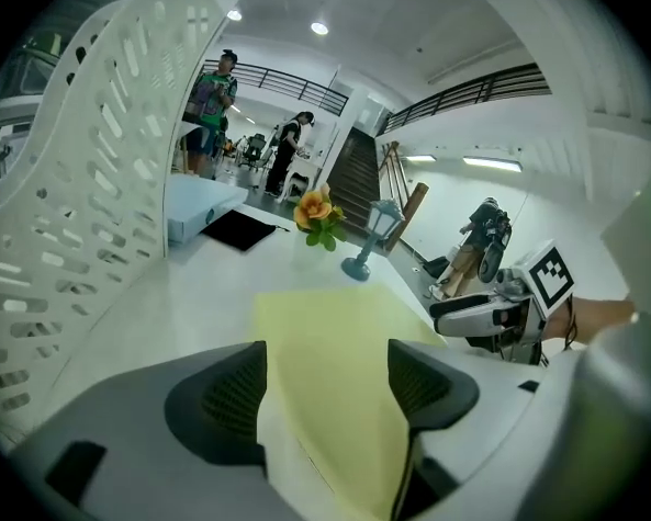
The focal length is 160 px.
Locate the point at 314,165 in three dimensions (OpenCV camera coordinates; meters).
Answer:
(-0.161, -1.397, 2.223)

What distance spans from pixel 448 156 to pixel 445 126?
1248 millimetres

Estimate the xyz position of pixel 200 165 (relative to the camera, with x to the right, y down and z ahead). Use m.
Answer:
(-1.385, -1.058, 1.431)

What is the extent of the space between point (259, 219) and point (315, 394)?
41.3 cm

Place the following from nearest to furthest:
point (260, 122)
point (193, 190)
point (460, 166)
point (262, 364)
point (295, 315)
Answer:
point (262, 364)
point (295, 315)
point (193, 190)
point (460, 166)
point (260, 122)

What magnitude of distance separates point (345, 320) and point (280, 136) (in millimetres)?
3003

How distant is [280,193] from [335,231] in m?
2.714

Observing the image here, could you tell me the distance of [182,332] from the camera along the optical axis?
0.416 feet

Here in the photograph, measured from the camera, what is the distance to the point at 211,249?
0.243 metres

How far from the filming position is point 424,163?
13.597ft

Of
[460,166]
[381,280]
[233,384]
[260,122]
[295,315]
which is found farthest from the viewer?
[260,122]

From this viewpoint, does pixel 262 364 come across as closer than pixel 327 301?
Yes

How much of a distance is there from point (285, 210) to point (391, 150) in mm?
3403

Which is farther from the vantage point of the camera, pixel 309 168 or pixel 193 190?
pixel 309 168

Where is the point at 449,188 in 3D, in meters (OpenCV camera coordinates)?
(2.880, -1.691, 3.144)

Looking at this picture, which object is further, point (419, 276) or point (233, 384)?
point (419, 276)

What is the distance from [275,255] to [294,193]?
312.9 cm

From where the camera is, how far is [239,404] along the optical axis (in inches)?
2.67

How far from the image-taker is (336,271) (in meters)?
0.364

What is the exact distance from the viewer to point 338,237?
280mm

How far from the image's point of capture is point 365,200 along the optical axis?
318.9 centimetres

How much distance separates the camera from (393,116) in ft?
13.948

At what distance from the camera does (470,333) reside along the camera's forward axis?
145 mm
